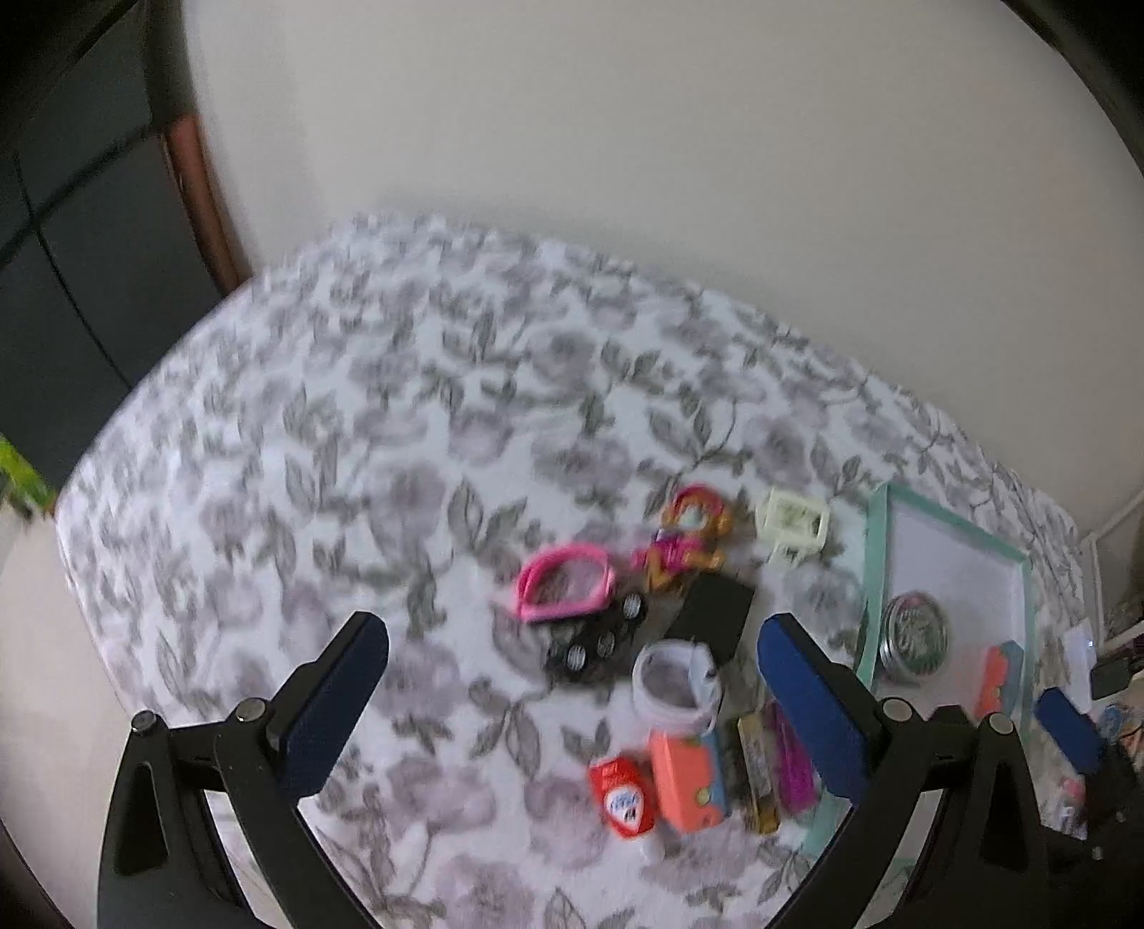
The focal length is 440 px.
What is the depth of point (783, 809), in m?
0.201
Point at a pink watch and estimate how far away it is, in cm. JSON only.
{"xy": [545, 562], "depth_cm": 27.5}
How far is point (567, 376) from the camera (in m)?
0.373
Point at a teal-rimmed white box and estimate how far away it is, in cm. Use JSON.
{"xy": [915, 537], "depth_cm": 29.9}
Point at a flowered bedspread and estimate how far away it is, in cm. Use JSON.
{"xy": [419, 404], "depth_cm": 35.2}
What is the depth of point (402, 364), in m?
0.378
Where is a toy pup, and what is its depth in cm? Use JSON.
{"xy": [697, 517], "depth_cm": 27.0}
